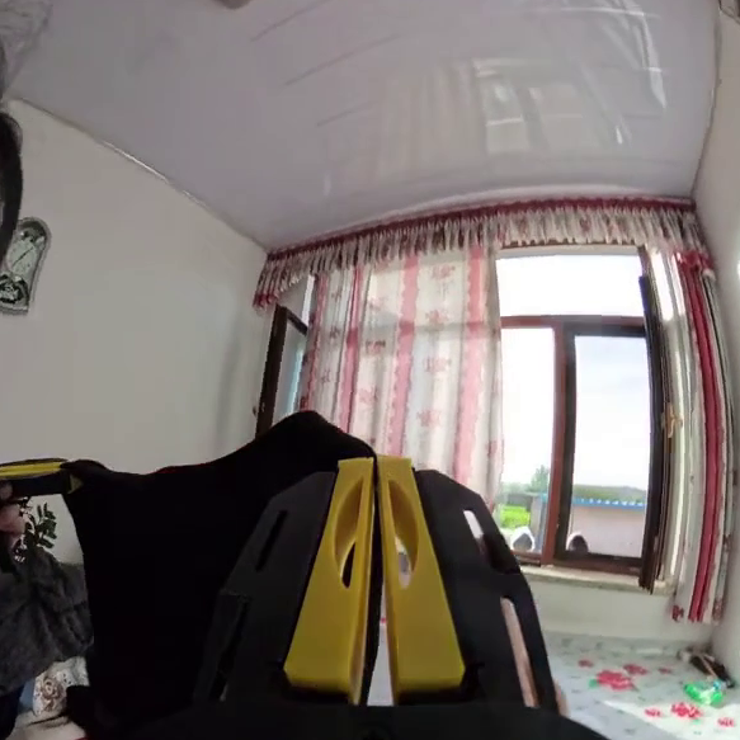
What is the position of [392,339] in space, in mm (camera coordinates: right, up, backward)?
(142, 194, -2259)

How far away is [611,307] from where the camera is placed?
6.225 ft

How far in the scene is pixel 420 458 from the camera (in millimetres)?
1896

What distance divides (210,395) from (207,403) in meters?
0.059

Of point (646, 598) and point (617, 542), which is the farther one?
point (617, 542)

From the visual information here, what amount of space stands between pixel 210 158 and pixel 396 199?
123.1 centimetres

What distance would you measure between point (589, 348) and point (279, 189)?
2.214 m

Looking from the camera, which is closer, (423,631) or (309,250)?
(423,631)

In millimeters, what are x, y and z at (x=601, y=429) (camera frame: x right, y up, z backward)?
(1330, -271, -1795)

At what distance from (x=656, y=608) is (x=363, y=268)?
8.914 feet

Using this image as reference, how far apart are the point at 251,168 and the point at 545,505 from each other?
8.937 ft

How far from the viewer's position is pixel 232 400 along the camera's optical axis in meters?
2.560

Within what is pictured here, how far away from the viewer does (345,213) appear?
2.539 m

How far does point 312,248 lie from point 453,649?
2955 millimetres

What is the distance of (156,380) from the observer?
205.0cm

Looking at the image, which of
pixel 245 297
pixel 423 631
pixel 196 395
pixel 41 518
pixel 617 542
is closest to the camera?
pixel 423 631

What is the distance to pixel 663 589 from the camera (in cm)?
118.1

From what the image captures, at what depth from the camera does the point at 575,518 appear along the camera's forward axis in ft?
5.620

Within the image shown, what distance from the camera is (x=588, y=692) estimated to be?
2.709ft

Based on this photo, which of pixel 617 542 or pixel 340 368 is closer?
pixel 617 542

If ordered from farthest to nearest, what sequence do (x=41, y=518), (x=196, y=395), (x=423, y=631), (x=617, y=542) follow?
(x=196, y=395) > (x=617, y=542) > (x=41, y=518) > (x=423, y=631)

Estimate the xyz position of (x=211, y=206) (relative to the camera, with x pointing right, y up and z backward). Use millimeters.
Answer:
(-1142, 1276, -2446)

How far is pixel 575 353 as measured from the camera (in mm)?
1981
